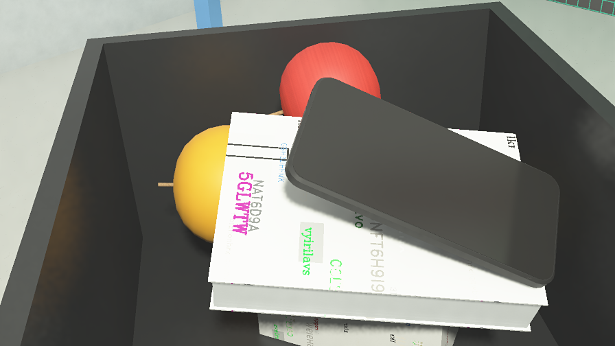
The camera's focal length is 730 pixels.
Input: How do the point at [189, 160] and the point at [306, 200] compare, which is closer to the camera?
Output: the point at [306, 200]
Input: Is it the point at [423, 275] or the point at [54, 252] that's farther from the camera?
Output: the point at [423, 275]
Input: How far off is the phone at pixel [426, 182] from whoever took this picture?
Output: 379 millimetres
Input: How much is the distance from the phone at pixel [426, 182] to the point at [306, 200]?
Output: 68 millimetres
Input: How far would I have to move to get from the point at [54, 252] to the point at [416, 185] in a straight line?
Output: 177 millimetres
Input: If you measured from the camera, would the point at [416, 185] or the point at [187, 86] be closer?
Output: the point at [416, 185]
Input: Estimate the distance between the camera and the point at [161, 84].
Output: 528 millimetres
